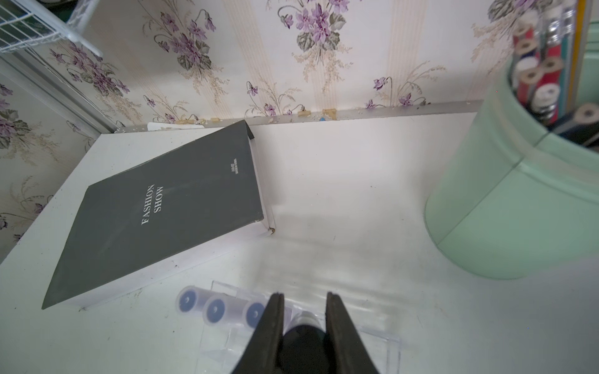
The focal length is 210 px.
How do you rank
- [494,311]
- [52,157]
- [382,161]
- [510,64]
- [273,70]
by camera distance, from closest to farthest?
1. [510,64]
2. [494,311]
3. [382,161]
4. [273,70]
5. [52,157]

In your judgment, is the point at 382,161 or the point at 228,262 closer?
the point at 228,262

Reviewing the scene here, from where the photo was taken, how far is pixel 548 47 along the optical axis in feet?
0.392

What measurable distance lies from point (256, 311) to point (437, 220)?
0.182m

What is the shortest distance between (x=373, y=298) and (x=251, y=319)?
0.135 meters

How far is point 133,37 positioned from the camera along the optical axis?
1.116 ft

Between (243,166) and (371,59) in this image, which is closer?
(243,166)

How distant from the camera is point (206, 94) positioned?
40.1cm

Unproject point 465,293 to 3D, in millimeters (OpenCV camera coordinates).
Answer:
(153, 93, 195)

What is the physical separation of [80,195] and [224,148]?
31.6 cm

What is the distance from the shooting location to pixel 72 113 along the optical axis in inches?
17.98

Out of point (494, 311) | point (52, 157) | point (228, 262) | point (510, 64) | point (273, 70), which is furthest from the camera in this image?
point (52, 157)

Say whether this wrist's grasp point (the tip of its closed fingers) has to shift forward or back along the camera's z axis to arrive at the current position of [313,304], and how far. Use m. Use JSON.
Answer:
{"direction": "forward", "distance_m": 0.121}

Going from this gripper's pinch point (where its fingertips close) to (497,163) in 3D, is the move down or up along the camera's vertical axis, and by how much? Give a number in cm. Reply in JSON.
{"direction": "up", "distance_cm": 6.2}

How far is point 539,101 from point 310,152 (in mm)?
245

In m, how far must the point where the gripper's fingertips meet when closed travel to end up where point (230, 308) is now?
0.061

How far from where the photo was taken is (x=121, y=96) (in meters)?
0.440

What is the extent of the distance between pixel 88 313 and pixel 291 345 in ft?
1.128

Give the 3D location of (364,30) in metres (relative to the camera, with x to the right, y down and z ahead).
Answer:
(0.085, -0.195, 0.282)

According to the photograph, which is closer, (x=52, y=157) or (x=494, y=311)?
(x=494, y=311)

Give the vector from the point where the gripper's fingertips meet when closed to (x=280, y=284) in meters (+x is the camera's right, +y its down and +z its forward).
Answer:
(-0.024, 0.052, 0.139)

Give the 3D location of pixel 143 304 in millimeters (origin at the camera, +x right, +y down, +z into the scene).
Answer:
(-193, 135, 256)

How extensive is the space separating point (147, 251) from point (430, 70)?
17.23 inches

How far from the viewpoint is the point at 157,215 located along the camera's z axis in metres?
0.267

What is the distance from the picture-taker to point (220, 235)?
0.764ft

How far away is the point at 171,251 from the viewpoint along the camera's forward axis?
0.776 feet

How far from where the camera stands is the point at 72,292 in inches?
9.39
